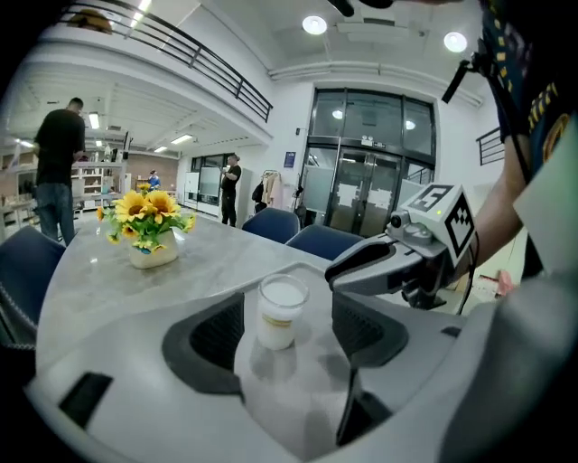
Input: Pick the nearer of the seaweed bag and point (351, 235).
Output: not in this picture
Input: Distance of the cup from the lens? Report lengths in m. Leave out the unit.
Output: 0.1
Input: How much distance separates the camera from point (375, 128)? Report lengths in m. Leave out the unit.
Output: 2.8
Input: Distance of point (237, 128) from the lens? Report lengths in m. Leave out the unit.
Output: 2.7
